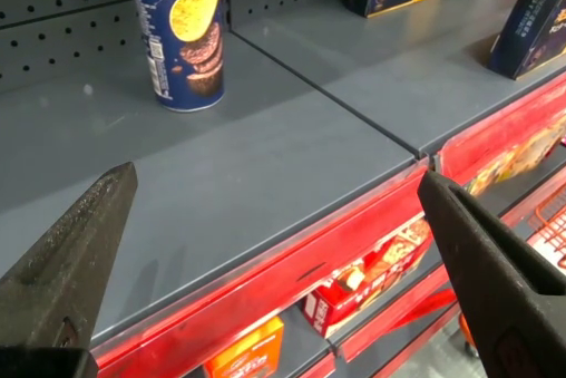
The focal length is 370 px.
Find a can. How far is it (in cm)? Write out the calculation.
Location: (179, 17)
Edges: (147, 53), (222, 51)
Size in the image = √((222 − 147)² + (53 − 51)²) = 75 px
True size ≈ 5.5 cm
Distance from the camera = focal length × true size / size in the image = 370 × 5.5 / 75 = 27.1 cm
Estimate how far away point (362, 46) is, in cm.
37.4
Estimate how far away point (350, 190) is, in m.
0.243
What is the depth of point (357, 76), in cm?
33.2
